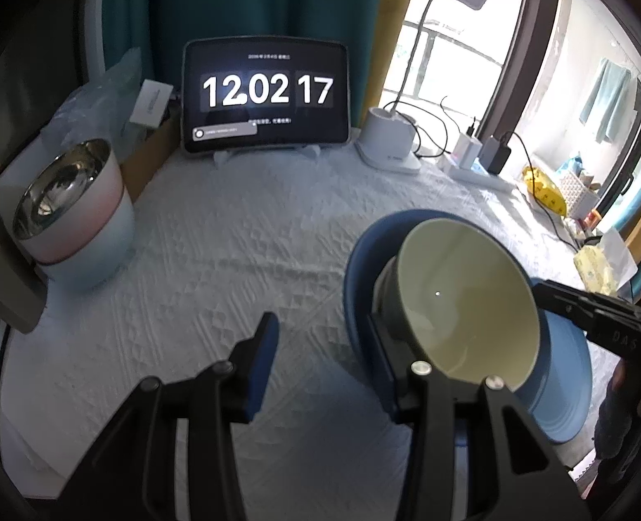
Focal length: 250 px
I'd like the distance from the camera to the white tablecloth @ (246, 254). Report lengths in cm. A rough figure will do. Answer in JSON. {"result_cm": 23}
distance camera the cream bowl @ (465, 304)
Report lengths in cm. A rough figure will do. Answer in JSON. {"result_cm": 17}
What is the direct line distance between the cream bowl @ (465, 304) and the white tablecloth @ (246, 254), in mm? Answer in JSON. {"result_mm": 192}
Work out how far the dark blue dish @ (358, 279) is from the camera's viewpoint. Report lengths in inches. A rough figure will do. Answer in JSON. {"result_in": 5}
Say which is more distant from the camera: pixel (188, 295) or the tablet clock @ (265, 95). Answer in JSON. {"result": "tablet clock @ (265, 95)"}
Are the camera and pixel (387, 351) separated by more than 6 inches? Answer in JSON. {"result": false}
